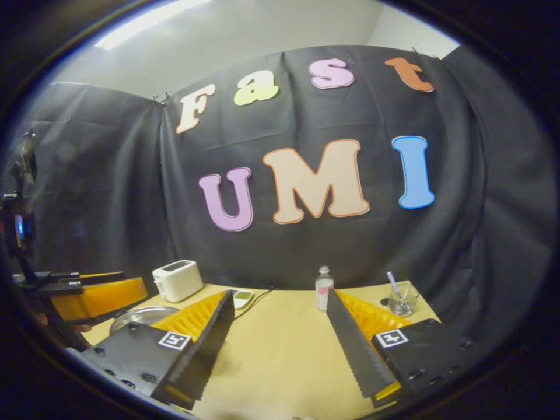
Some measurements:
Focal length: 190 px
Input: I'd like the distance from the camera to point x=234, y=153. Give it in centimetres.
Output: about 75.9 centimetres
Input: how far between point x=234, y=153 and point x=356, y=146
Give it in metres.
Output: about 0.497 metres
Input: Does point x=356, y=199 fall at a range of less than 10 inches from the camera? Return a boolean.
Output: false
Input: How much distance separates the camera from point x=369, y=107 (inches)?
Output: about 22.4 inches
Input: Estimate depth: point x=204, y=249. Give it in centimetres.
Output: about 87.4 centimetres
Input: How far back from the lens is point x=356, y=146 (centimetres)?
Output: about 61.4 centimetres
